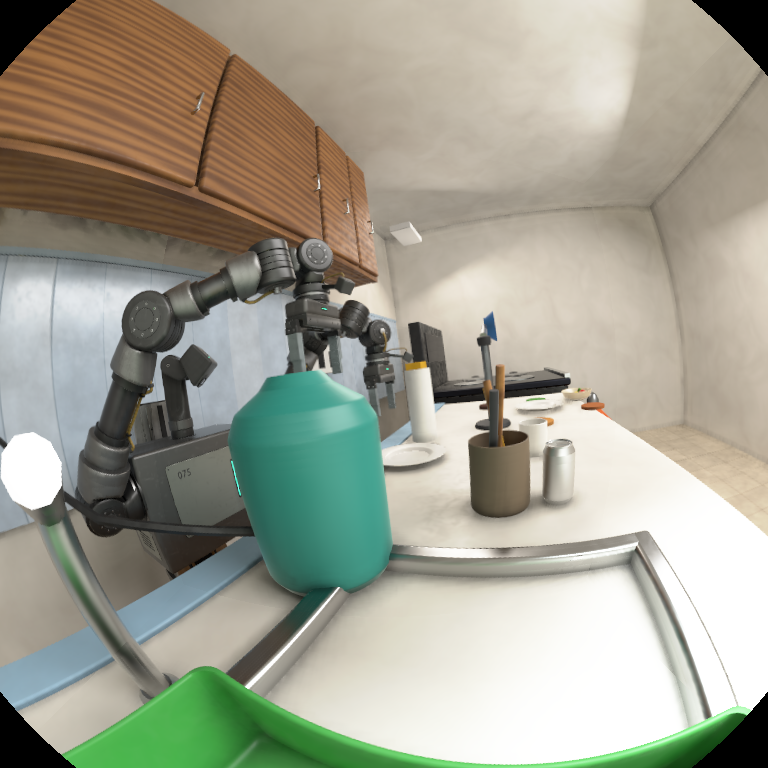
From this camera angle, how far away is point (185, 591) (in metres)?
0.303

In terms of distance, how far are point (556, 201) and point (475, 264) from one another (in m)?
1.399

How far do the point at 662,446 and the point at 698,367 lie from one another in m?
1.154

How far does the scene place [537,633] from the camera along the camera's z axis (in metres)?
0.209

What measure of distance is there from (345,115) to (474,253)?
2.450 m

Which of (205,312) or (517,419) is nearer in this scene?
(205,312)

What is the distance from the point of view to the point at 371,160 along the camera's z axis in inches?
80.14

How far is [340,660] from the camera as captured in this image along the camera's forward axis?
0.219 metres

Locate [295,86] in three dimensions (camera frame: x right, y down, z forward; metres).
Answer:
(-0.537, -1.804, 1.088)

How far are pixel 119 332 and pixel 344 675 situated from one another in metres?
1.227

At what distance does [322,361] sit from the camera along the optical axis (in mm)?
2076

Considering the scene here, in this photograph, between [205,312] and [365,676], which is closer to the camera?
[365,676]

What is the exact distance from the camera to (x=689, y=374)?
2.335 m

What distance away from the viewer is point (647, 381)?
2727 mm

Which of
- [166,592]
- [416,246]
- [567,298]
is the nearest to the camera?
[166,592]

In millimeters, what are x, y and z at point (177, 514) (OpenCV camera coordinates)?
(-434, 274, 476)

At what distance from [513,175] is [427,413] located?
2772 mm

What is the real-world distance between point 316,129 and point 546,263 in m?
3.001

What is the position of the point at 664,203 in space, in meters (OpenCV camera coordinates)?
(3.511, -2.259, 1.997)

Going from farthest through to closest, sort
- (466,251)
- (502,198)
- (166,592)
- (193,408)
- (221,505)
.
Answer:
(466,251), (502,198), (193,408), (221,505), (166,592)

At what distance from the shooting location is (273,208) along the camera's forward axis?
3.415 ft

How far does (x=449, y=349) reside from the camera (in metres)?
3.691

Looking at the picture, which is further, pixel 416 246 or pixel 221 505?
pixel 416 246
